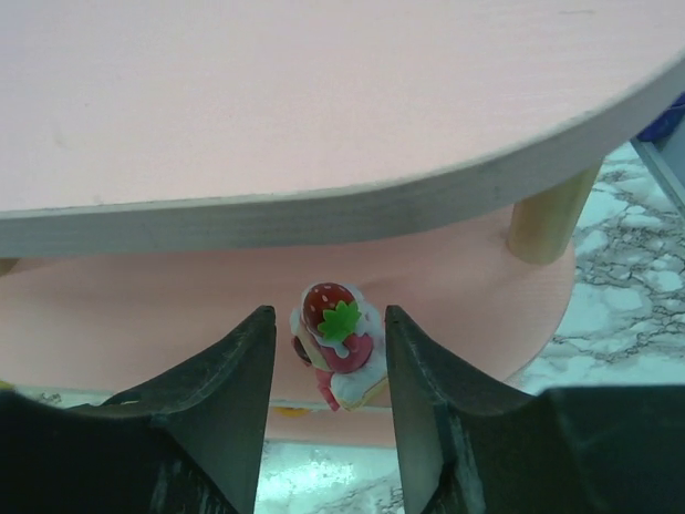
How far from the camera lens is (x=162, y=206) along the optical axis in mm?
73

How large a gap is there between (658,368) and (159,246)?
42.5cm

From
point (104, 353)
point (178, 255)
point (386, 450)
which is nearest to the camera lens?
point (104, 353)

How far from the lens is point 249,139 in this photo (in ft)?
0.251

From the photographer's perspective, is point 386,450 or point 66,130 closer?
point 66,130

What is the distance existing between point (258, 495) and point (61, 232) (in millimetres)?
370

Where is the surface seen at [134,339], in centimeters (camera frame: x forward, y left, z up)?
(25.8, 12.4, -4.9)

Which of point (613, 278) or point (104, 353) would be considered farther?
point (613, 278)

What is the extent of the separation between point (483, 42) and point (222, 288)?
0.217 metres

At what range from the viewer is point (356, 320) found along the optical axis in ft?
0.571

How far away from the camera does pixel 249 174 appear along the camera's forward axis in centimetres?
7.2

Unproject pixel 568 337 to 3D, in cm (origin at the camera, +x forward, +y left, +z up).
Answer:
(39.2, -20.6, -7.3)

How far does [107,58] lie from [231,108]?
43 mm

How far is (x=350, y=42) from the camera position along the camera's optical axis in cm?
8.5

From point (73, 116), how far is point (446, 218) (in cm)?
8.0

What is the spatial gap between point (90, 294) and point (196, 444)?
9.96 inches

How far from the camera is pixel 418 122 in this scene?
0.070 metres

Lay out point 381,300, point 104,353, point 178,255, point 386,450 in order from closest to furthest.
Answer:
point 381,300, point 104,353, point 178,255, point 386,450

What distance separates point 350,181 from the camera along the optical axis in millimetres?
67

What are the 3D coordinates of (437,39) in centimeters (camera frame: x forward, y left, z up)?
(7.9, -1.8, 4.0)

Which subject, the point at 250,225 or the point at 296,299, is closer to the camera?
the point at 250,225

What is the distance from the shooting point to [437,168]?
0.065 meters

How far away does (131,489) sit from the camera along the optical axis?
0.056 metres
